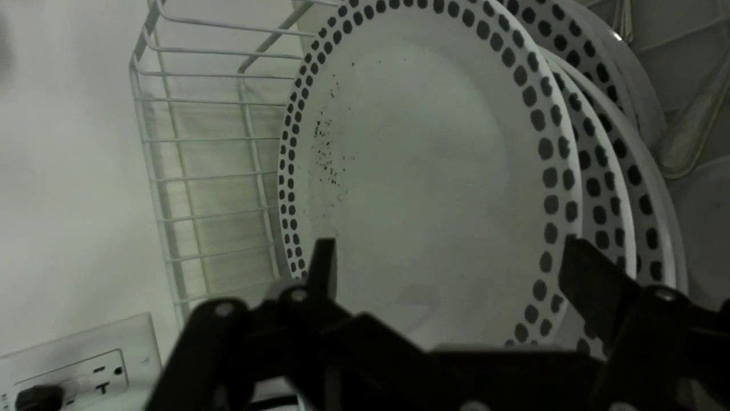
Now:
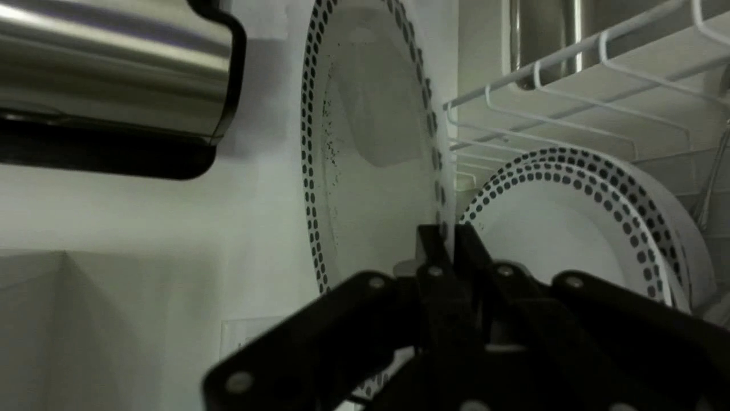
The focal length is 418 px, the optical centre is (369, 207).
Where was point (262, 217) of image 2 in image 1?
[2, 190]
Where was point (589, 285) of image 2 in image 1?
on the gripper
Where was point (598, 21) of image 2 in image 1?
out of view
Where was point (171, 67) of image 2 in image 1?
out of view
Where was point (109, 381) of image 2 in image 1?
out of view
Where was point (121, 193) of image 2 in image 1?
out of view
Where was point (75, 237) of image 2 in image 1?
out of view
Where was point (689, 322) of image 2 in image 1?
on the gripper
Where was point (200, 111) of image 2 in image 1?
out of view
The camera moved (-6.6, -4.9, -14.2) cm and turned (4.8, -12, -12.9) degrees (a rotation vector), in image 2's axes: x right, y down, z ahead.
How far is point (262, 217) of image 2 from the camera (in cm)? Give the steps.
Same point in image 1: (2, 190)
Lens distortion: small
Corrected for the turn = (2, 190) rotated by (-4.8, 12, 12.9) degrees = (143, 164)
Disparity in x = 143 − 262 = -119 px
Pixels from centre = 143 − 369 = -226 px
Depth = (focal length × move right − pixels from centre × move ahead) / disparity = (418 × (-6.6) − (-226) × (-14.2)) / (-119) = (-2758.8 − 3209.2) / (-119) = -5968 / (-119) = 50.2 cm
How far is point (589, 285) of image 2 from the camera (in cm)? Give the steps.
Same point in image 1: it moves with the camera, so can't triangulate
Depth by eye ≈ 11.8 cm
